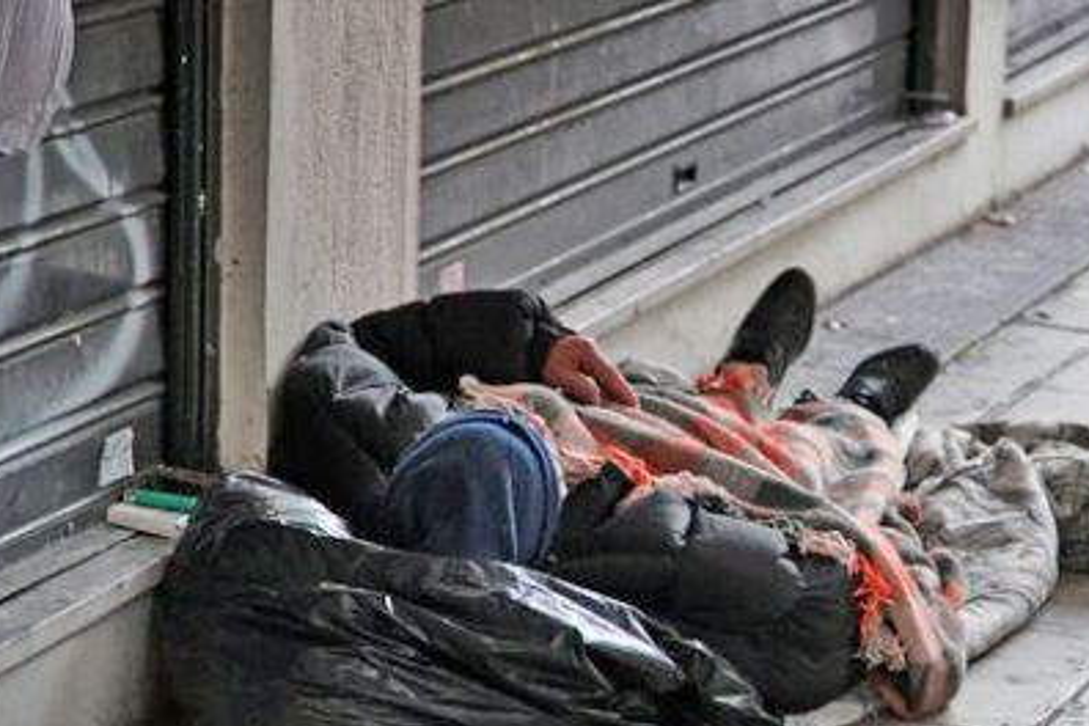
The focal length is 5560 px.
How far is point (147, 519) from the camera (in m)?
9.606
